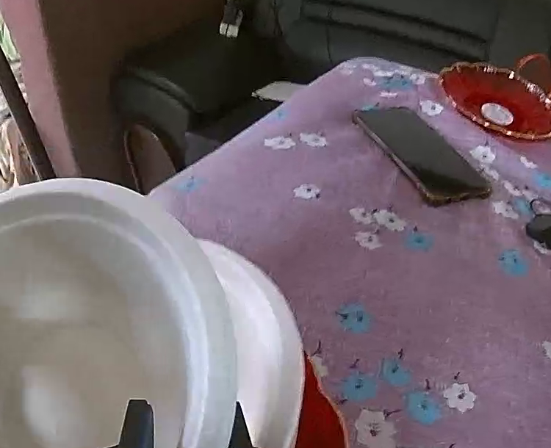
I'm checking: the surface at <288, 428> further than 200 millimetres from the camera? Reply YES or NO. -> NO
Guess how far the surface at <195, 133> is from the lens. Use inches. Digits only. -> 47.0
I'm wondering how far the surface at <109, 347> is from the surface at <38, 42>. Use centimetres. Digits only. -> 115.2
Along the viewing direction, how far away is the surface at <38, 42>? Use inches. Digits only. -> 39.7
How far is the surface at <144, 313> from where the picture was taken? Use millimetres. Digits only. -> 140
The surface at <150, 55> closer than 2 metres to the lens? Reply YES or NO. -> YES
